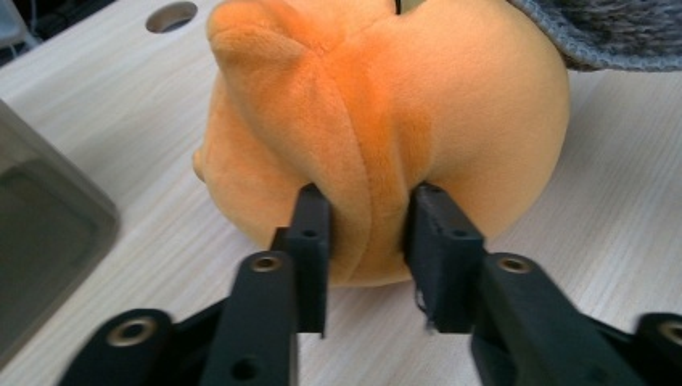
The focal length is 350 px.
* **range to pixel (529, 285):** 60 millimeters
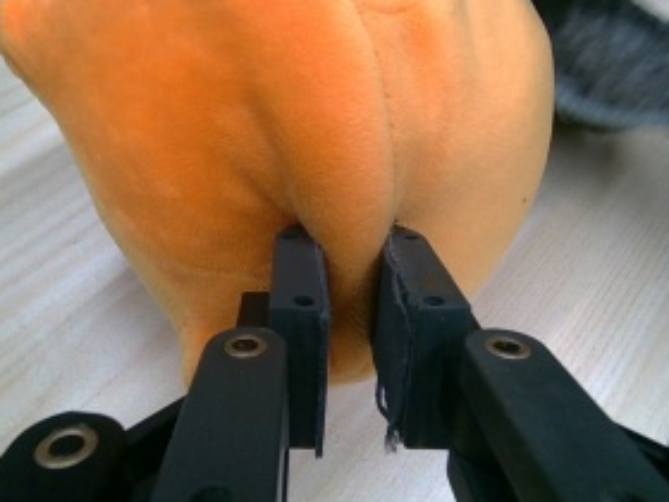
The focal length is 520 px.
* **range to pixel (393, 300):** 84 millimeters
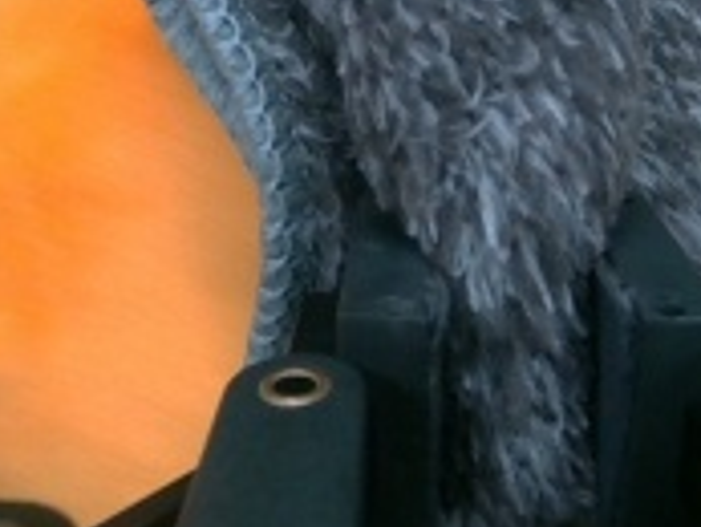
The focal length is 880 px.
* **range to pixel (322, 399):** 70 millimeters
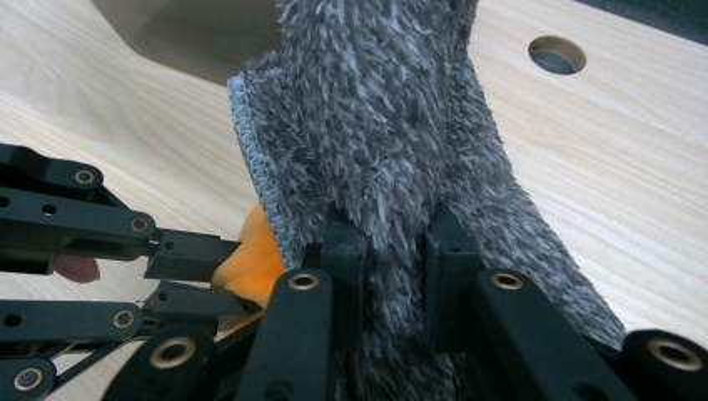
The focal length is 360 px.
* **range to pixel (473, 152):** 111 millimeters
